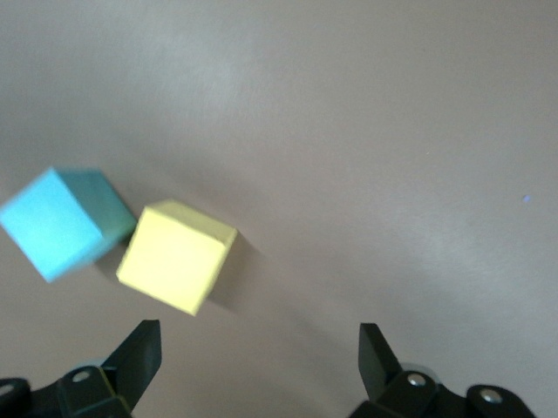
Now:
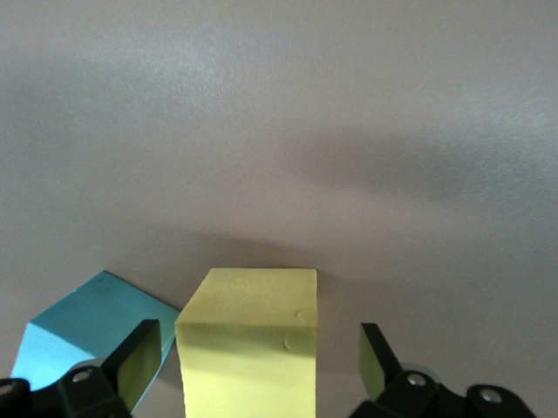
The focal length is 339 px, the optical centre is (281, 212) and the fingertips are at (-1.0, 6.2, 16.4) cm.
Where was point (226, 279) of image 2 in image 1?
[180, 208]
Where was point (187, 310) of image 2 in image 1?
[152, 209]
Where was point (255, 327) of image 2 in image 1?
[190, 230]
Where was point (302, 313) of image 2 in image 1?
[219, 237]
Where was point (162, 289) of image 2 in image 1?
[132, 200]
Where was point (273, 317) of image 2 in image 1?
[202, 231]
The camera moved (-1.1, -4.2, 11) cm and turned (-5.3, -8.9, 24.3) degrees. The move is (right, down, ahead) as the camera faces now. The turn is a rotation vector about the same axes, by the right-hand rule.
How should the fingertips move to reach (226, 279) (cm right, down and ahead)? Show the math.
Same point in image 1: (180, 208)
Lens distortion: small
Corrected for the turn = (180, 208) rotated by (5.3, 8.9, -24.3) degrees = (234, 208)
Shift in y = 208 - 279 = -71 px
Pixels from centre = 208 - 212 = -4 px
Depth = (focal length * move down - pixels from centre * move ahead) / shift = (339 * (-4.2) - (-4) * 11) / (-71) = (-1423.8 - (-44)) / (-71) = -1379.8 / (-71) = 19.4 cm
Right of the camera = (x - centre x) * depth / focal length = (226 - 281) * 19.4 / 339 = -3.1 cm
Down from the camera = (y - centre y) * depth / focal length = (279 - 212) * 19.4 / 339 = 3.8 cm
From the fingertips = (right, down, depth) - fingertips = (-3.1, 3.8, 19.4) - (-1.0, 6.2, 16.4) = (-2.1, -2.4, 3.0) cm
Between the fingers? no
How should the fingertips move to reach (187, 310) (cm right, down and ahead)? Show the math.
Same point in image 1: (152, 209)
Lens distortion: small
Corrected for the turn = (152, 209) rotated by (5.3, 8.9, -24.3) degrees = (211, 220)
Shift in y = 220 - 310 = -90 px
Pixels from centre = 220 - 212 = 8 px
Depth = (focal length * move down - pixels from centre * move ahead) / shift = (339 * (-4.2) - 8 * 11) / (-90) = (-1423.8 - 88) / (-90) = -1511.8 / (-90) = 16.8 cm
Right of the camera = (x - centre x) * depth / focal length = (187 - 281) * 16.8 / 339 = -4.7 cm
Down from the camera = (y - centre y) * depth / focal length = (310 - 212) * 16.8 / 339 = 4.9 cm
From the fingertips = (right, down, depth) - fingertips = (-4.7, 4.9, 16.8) - (-1.0, 6.2, 16.4) = (-3.7, -1.3, 0.4) cm
Between the fingers? maybe
